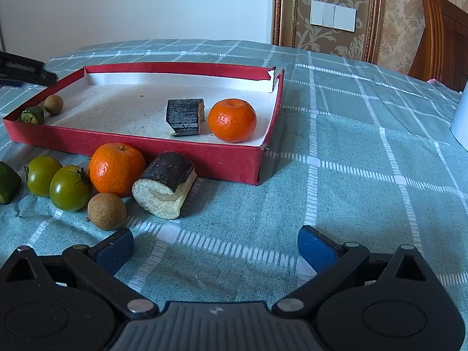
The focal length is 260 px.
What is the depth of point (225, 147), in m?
0.176
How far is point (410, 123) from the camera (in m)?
0.284
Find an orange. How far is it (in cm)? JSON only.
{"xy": [232, 120], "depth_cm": 21.8}
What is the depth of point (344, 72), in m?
0.434
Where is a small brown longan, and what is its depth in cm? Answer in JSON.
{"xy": [54, 103], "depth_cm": 28.5}
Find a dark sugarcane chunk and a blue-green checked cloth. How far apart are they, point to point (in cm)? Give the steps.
Dark sugarcane chunk: at (185, 117), depth ≈ 22.7 cm
Blue-green checked cloth: at (338, 181), depth ≈ 19.4 cm
Difference across the image ≈ 14.1 cm
Depth difference = 22.7 − 19.4 = 3.3 cm
Distance = √(difference across the image² + depth difference²) = √(14.1² + 3.3²) = 14.5 cm
